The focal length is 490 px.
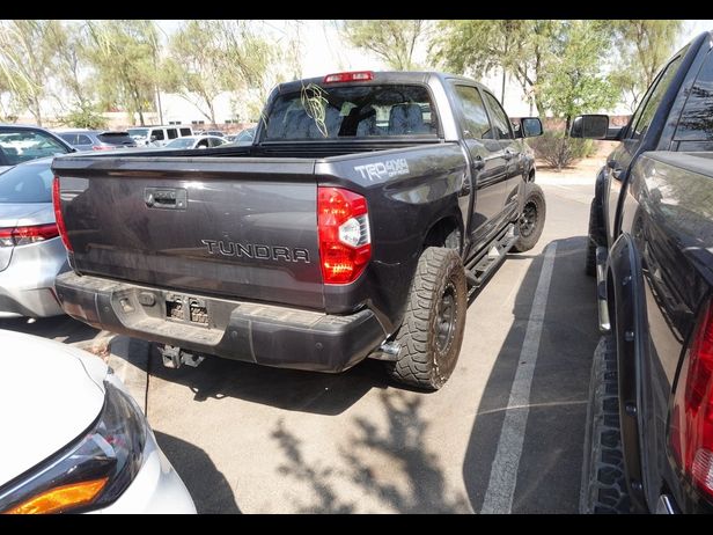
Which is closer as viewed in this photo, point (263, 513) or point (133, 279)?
point (263, 513)

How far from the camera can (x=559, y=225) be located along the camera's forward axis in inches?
331

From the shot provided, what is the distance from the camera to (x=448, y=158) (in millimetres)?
3278

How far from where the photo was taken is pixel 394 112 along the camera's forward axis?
13.0 ft

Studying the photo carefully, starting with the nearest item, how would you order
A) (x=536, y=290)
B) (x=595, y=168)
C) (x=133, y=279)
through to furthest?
(x=133, y=279) < (x=536, y=290) < (x=595, y=168)

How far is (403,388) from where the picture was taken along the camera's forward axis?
10.7 ft

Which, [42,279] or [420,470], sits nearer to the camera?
[420,470]

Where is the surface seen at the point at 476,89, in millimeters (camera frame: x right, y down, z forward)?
(1125, -1670, 4601)

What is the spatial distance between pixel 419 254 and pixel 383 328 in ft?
1.87

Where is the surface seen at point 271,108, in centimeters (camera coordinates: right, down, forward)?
(-76, -143, 437)

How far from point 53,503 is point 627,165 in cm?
317

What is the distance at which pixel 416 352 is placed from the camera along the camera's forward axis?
2.86 meters

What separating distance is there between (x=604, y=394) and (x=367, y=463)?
125 cm

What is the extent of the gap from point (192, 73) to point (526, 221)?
4691 millimetres

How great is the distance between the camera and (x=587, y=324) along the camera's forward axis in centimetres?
416

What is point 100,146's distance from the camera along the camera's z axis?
16.0 m

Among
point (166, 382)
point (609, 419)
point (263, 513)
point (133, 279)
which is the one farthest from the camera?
point (166, 382)

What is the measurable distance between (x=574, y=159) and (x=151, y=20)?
18975mm

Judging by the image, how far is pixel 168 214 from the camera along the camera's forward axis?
253 centimetres

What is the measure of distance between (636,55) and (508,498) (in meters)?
33.3

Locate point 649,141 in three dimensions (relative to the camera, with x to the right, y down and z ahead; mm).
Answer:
(1615, -692, 2705)

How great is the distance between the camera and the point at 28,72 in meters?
2.40

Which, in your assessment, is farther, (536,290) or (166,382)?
(536,290)
